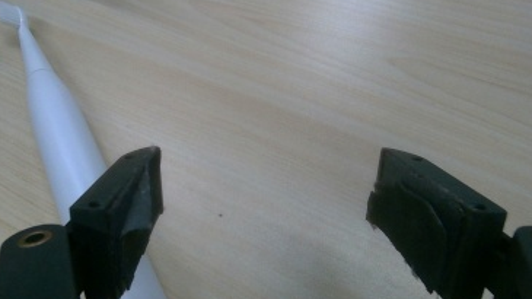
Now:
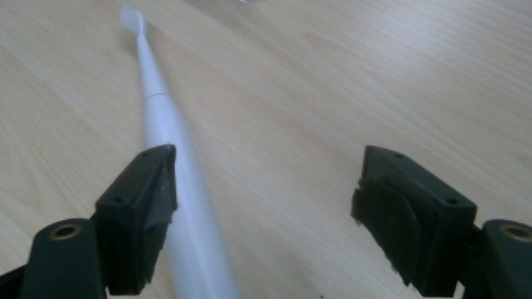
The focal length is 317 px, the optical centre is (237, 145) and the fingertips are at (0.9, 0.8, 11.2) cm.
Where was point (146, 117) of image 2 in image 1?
[29, 95]
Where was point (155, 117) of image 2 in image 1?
[37, 92]
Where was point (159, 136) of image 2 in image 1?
[44, 108]
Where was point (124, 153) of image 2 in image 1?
[18, 136]
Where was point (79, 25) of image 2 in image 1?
out of view
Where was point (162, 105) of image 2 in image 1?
[44, 80]
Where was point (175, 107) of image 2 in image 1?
[61, 81]
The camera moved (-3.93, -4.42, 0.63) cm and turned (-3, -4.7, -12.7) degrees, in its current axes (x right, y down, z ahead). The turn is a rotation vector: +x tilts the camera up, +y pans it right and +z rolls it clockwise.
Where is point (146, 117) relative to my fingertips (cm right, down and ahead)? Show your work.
Match in image 1: (29, 95)
Lens distortion: small
With the camera's turn undone = (29, 95) rotated by (3, 4.7, 12.7) degrees = (79, 40)
Shift in y = 40 − 117 = -77 px
Pixels from centre = 40 − 145 = -105 px
Depth = (focal length × move down − pixels from centre × move ahead) / shift = (317 × (-4.42) − (-105) × 0.63) / (-77) = (-1401.14 − (-66.15)) / (-77) = -1334.99 / (-77) = 17.3 cm
Right of the camera = (x − centre x) × depth / focal length = (146 − 237) × 17.3 / 317 = -5.0 cm
Down from the camera = (y − centre y) × depth / focal length = (117 − 145) × 17.3 / 317 = -1.5 cm
Offset = (right, down, depth) − fingertips = (-5.0, -1.5, 17.3) − (0.9, 0.8, 11.2) = (-5.9, -2.3, 6.1) cm
If I closed now, would that point be between the fingertips? no
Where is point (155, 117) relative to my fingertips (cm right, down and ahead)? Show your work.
Match in image 1: (37, 92)
Lens distortion: small
With the camera's turn undone = (37, 92) rotated by (3, 4.7, 12.7) degrees = (87, 39)
Shift in y = 39 − 117 = -78 px
Pixels from centre = 39 − 145 = -106 px
Depth = (focal length × move down − pixels from centre × move ahead) / shift = (317 × (-4.42) − (-106) × 0.63) / (-78) = (-1401.14 − (-66.78)) / (-78) = -1334.36 / (-78) = 17.1 cm
Right of the camera = (x − centre x) × depth / focal length = (155 − 237) × 17.1 / 317 = -4.4 cm
Down from the camera = (y − centre y) × depth / focal length = (117 − 145) × 17.1 / 317 = -1.5 cm
Offset = (right, down, depth) − fingertips = (-4.4, -1.5, 17.1) − (0.9, 0.8, 11.2) = (-5.3, -2.3, 5.9) cm
If I closed now, would that point be between the fingertips? no
